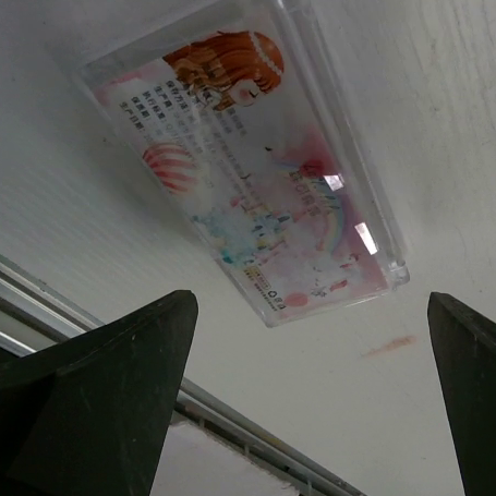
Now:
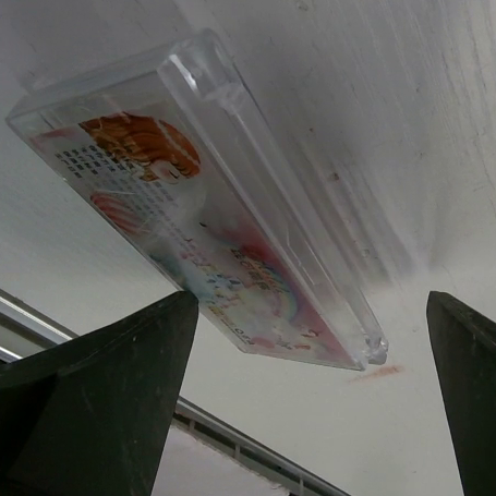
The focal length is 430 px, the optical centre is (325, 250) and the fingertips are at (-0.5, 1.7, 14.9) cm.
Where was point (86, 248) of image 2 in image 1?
[118, 222]
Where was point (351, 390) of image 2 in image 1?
[364, 366]
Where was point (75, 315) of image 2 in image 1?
[99, 299]
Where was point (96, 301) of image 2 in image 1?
[122, 282]
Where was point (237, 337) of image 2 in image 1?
[268, 304]
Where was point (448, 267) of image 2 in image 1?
[459, 226]
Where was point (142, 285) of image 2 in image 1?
[172, 258]
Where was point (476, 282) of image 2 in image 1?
[484, 240]
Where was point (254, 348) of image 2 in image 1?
[284, 313]
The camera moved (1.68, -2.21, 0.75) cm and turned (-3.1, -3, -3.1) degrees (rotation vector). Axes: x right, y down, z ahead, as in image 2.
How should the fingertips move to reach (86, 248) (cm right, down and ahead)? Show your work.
In image 1: (118, 222)
Lens distortion: small
With the camera's turn undone = (118, 222) rotated by (3.1, 3, 3.1) degrees = (146, 189)
Disparity in x = 146 − 86 = 60 px
Pixels from centre = 146 − 325 = -179 px
Depth = (focal length × move right − pixels from centre × move ahead) ÷ disparity = (430 × 1.68 − (-179) × 0.75) ÷ 60 = (722.4 − (-134.25)) ÷ 60 = 856.65 ÷ 60 = 14.3 cm
Right of the camera = (x − centre x) × depth ÷ focal length = (86 − 325) × 14.3 ÷ 430 = -7.9 cm
Down from the camera = (y − centre y) × depth ÷ focal length = (248 − 250) × 14.3 ÷ 430 = -0.1 cm
From the fingertips = (right, down, depth) − fingertips = (-7.9, -0.1, 14.3) − (-0.5, 1.7, 14.9) = (-7.4, -1.8, -0.6) cm
Between the fingers? no
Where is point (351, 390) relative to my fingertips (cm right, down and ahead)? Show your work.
In image 1: (364, 366)
Lens distortion: small
With the camera's turn undone = (364, 366) rotated by (3.1, 3, 3.1) degrees = (380, 344)
Disparity in y = 344 − 390 = -46 px
Pixels from centre = 344 − 250 = 94 px
Depth = (focal length × move down − pixels from centre × move ahead) ÷ disparity = (430 × (-2.21) − 94 × 0.75) ÷ (-46) = (-950.3 − 70.5) ÷ (-46) = -1020.8 ÷ (-46) = 22.2 cm
Right of the camera = (x − centre x) × depth ÷ focal length = (351 − 325) × 22.2 ÷ 430 = 1.3 cm
Down from the camera = (y − centre y) × depth ÷ focal length = (390 − 250) × 22.2 ÷ 430 = 7.2 cm
From the fingertips = (right, down, depth) − fingertips = (1.3, 7.2, 22.2) − (-0.5, 1.7, 14.9) = (1.8, 5.5, 7.3) cm
Between the fingers? no
